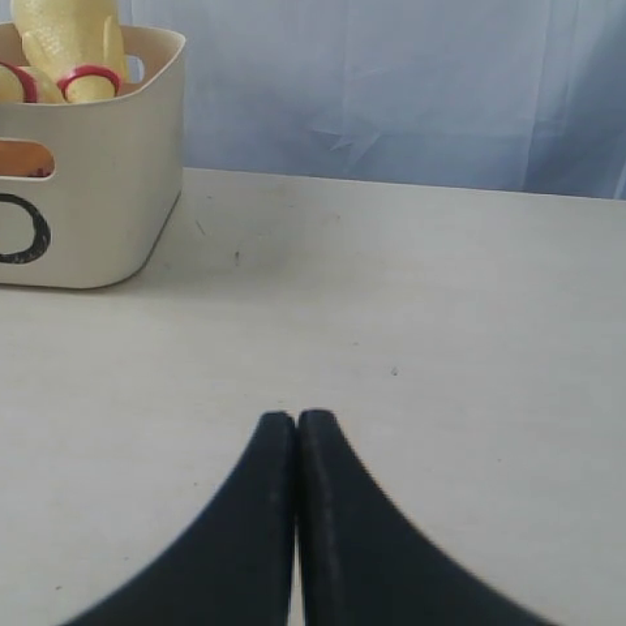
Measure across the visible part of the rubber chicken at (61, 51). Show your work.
Physical size: about 8.0 cm
Endpoints: (24, 51), (124, 51)
Apparent size = 124 - 24 = 100 px
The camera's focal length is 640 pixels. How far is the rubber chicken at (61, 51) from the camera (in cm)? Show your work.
Depth = focal length * physical size / apparent size = 640 * 8.0 / 100 = 51.2 cm
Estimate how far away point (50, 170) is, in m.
0.432
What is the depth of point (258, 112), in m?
0.782
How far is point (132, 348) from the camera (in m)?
0.426
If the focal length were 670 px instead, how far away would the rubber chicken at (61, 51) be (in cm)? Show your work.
Depth = focal length * physical size / apparent size = 670 * 8.0 / 100 = 53.6 cm
